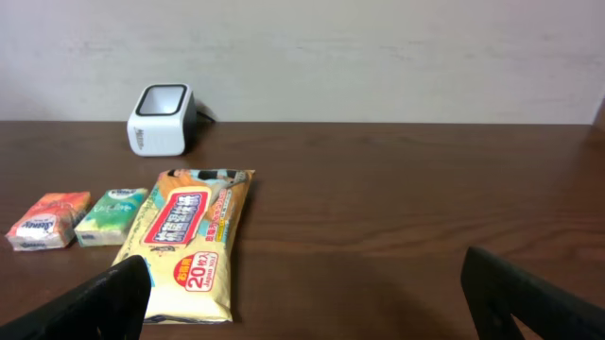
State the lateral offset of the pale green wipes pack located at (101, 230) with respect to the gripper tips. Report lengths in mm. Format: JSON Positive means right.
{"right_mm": -205}
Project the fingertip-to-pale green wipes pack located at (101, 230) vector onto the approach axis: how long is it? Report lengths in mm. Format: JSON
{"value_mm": 184}
